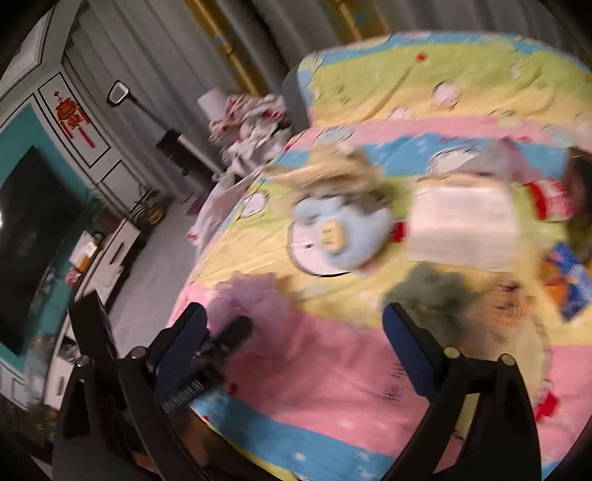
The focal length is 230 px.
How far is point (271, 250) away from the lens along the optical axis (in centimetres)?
33.3

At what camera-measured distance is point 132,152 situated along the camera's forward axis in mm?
1562

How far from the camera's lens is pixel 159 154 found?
150.5 centimetres

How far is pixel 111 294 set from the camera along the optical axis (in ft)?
4.706

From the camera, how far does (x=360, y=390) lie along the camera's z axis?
0.543ft

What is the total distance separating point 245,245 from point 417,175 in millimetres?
294

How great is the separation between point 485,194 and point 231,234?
15.30 inches

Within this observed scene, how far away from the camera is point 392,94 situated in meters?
0.431

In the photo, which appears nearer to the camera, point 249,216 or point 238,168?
point 249,216

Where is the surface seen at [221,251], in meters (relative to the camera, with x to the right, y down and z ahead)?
(-0.133, 0.015, 0.382)

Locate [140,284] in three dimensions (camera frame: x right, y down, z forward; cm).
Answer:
(-120.2, 32.4, 142.5)

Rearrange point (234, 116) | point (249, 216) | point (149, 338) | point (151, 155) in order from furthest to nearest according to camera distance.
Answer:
1. point (151, 155)
2. point (149, 338)
3. point (234, 116)
4. point (249, 216)

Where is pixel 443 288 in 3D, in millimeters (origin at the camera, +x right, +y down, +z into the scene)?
(127, 39, 165)

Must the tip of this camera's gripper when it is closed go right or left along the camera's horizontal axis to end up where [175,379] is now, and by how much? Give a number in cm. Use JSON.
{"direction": "left", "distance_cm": 5.0}

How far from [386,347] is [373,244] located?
3.86 inches

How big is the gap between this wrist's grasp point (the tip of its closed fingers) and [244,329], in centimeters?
6.6

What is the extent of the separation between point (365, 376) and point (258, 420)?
116 mm

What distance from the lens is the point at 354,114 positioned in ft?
1.666

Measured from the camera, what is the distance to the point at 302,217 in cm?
25.3

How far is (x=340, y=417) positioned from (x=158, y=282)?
1527 millimetres

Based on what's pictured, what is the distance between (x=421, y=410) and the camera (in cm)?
12.6

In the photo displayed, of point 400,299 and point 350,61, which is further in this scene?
point 350,61

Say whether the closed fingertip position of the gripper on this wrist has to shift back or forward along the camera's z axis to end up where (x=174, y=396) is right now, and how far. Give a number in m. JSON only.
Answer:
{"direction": "back", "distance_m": 0.027}

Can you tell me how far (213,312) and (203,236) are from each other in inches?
16.52

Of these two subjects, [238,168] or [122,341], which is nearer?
[238,168]

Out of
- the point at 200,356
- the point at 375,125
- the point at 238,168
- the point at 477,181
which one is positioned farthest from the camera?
the point at 238,168

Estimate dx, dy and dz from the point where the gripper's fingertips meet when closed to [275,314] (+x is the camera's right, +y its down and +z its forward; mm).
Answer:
(-23, 37, 97)
